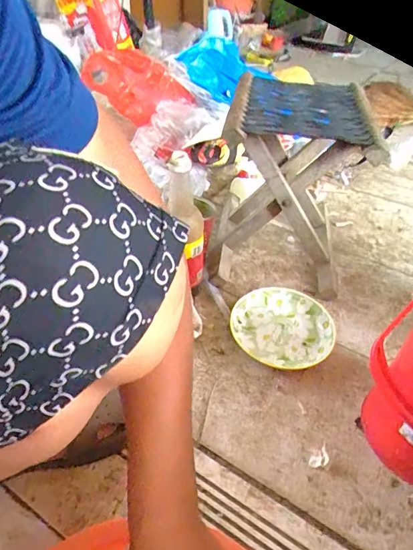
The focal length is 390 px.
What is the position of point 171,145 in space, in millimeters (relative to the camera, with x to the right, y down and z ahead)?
(-101, -372, 1136)

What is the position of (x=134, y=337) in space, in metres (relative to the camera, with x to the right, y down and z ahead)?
(-0.031, 0.027, 0.168)

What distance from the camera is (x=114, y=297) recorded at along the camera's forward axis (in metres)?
0.157

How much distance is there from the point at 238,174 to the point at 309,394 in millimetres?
622

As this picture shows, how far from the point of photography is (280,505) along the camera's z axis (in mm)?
499

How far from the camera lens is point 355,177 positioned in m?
1.082

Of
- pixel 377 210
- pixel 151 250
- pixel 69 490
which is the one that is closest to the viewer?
pixel 151 250

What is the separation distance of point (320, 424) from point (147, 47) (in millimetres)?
2040

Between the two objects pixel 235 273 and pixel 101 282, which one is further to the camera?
pixel 235 273

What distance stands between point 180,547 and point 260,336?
435 millimetres

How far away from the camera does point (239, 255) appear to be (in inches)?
33.83

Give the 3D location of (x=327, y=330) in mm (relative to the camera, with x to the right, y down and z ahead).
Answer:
(209, 95, 682)

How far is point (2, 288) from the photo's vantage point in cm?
14.1

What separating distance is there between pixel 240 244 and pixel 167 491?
62.3 centimetres

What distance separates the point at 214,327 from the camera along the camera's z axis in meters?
0.702

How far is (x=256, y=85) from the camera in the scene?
2.377 feet

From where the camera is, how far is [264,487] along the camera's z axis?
514 mm

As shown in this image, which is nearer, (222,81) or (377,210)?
(377,210)

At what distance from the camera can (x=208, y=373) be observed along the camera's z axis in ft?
2.099

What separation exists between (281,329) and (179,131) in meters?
0.703

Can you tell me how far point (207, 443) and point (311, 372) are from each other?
0.198 m

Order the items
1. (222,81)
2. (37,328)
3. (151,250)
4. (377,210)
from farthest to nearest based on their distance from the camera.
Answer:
(222,81)
(377,210)
(151,250)
(37,328)
